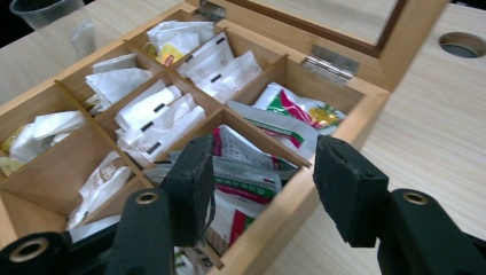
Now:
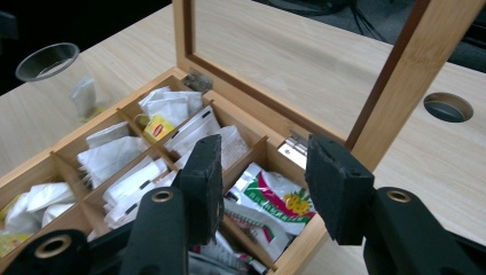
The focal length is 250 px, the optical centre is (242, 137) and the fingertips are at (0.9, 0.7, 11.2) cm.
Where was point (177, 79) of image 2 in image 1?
[186, 12]
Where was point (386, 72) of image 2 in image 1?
out of view
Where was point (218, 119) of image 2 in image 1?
[232, 48]
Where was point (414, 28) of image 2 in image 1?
out of view
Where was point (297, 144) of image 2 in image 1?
[320, 60]
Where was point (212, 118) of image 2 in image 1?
[226, 47]
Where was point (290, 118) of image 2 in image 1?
[313, 31]
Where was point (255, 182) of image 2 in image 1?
[277, 100]
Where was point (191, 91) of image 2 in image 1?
[203, 20]
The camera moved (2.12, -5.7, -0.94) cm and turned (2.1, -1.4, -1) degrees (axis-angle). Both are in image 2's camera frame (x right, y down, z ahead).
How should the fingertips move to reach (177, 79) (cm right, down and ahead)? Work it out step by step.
In image 1: (186, 12)
Lens distortion: small
Corrected for the turn = (186, 12) rotated by (-2.1, 1.4, 1) degrees = (195, 23)
Parallax in y = 23 - 79 = -56 px
Pixels from centre = 23 - 137 = -114 px
Depth = (focal length * move down - pixels from centre * move ahead) / parallax = (250 * (-5.7) - (-114) * (-0.94)) / (-56) = (-1425 - 107.16) / (-56) = -1532.16 / (-56) = 27.4 cm
Right of the camera = (x - centre x) * depth / focal length = (177 - 242) * 27.4 / 250 = -7.1 cm
Down from the camera = (y - centre y) * depth / focal length = (79 - 137) * 27.4 / 250 = -6.4 cm
From the fingertips = (right, down, depth) - fingertips = (-7.1, -6.4, 27.4) - (0.9, 0.7, 11.2) = (-8.0, -7.1, 16.2) cm
Between the fingers? no
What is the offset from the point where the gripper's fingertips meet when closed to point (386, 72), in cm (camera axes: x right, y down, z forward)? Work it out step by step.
In image 1: out of view, so can't triangulate
Depth: about 13.5 cm
Right of the camera = (x - centre x) * depth / focal length = (386 - 242) * 13.5 / 250 = 7.8 cm
Down from the camera = (y - centre y) * depth / focal length = (72 - 137) * 13.5 / 250 = -3.5 cm
From the fingertips = (right, down, depth) - fingertips = (7.8, -3.5, 13.5) - (0.9, 0.7, 11.2) = (6.9, -4.2, 2.3) cm
Between the fingers? no
